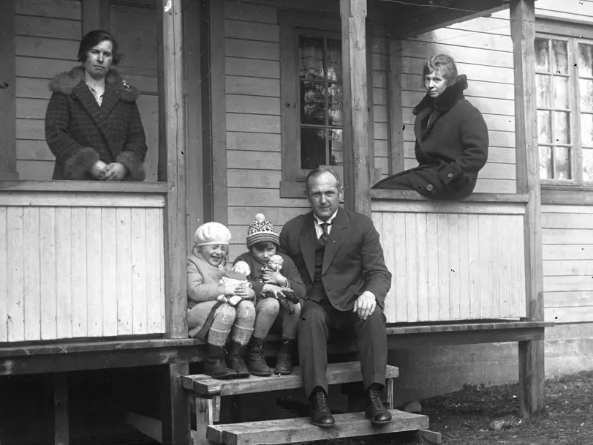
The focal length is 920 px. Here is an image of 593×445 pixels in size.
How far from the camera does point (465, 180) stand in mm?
6815

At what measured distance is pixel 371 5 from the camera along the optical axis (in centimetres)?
838

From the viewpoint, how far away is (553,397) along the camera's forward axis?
8.52 meters

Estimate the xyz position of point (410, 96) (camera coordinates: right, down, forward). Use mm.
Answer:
(1056, -1162, 8552)

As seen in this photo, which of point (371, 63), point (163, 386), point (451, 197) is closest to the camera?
point (163, 386)

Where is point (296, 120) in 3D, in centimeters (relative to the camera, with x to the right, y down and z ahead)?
(0, -89, 798)

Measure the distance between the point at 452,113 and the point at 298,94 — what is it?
157 cm

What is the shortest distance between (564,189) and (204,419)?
5.20 m

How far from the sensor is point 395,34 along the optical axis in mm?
8475

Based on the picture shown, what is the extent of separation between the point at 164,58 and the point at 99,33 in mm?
593

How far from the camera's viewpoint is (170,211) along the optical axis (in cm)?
563

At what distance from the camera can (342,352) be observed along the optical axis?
6.34 m

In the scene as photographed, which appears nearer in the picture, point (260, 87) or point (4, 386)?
point (4, 386)

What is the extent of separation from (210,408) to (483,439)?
7.87ft

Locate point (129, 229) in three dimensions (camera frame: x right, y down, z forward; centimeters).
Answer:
(-101, 4, 555)

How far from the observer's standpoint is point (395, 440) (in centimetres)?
628

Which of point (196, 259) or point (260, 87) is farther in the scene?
point (260, 87)

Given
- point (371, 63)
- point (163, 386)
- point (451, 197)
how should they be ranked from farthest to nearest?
point (371, 63) > point (451, 197) > point (163, 386)

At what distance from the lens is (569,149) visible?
9.47 meters

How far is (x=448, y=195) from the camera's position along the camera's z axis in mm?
6878

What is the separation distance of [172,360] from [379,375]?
4.31ft

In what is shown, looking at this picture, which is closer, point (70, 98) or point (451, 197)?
point (70, 98)

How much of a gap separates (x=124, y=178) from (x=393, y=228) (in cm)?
200
